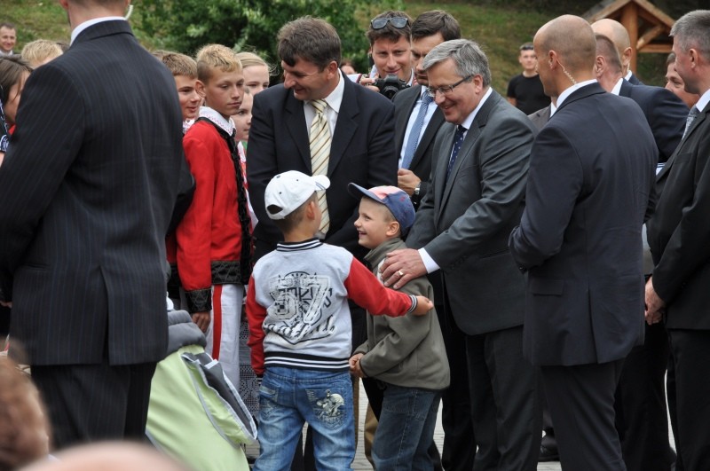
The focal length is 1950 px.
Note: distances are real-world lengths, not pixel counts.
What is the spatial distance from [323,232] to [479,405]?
120 centimetres

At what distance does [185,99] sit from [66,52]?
462 centimetres

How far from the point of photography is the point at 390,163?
10.3 meters

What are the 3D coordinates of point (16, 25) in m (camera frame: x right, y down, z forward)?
(-6.07, -3.77, 35.00)

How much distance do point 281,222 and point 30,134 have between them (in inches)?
107

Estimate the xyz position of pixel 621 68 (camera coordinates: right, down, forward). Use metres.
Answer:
(1.50, -0.94, 11.01)

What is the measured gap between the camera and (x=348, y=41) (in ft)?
85.4

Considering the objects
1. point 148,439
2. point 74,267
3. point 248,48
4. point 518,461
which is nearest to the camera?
point 74,267

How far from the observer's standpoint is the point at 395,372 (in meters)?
9.35

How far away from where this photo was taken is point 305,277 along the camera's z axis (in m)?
8.62

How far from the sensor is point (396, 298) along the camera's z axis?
882 cm

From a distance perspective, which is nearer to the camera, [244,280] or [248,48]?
[244,280]

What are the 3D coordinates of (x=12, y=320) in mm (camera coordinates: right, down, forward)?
(-1124, 280, 6418)

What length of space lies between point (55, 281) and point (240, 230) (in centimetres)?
403

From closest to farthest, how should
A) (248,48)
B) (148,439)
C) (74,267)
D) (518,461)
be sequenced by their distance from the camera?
(74,267) → (148,439) → (518,461) → (248,48)

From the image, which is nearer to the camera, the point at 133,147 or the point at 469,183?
the point at 133,147

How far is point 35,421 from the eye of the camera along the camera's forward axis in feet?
10.7

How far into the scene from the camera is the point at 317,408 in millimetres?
8639

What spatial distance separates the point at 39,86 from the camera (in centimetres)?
616

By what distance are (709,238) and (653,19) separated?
23.5 m

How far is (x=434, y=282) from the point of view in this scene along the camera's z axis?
34.5 ft

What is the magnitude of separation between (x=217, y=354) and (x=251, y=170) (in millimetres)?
993

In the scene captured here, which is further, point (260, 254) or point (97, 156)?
point (260, 254)
